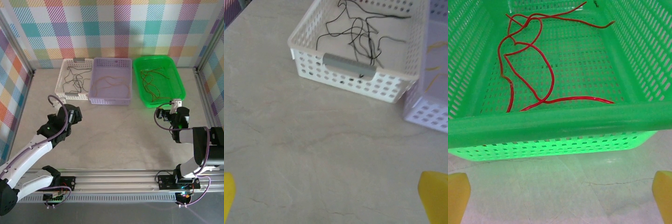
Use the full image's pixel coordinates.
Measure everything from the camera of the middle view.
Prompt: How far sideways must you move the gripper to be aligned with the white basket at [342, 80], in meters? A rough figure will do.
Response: 0.03 meters right

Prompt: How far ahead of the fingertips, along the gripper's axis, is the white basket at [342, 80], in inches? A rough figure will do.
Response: Approx. 10 inches

